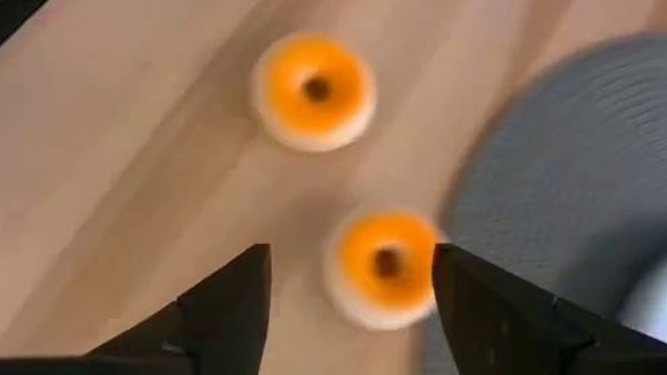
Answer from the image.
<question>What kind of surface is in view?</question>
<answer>It is a light brown surface that looks like wood.</answer>
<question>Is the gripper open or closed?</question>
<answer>The gripper is open, with a gap between its two black fingers.</answer>
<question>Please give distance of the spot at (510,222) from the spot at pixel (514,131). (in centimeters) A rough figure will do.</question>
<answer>~4cm</answer>
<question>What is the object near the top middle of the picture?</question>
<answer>It is a ring-shaped thing that looks like a small toy donut, with an orange top and a pale base.</answer>
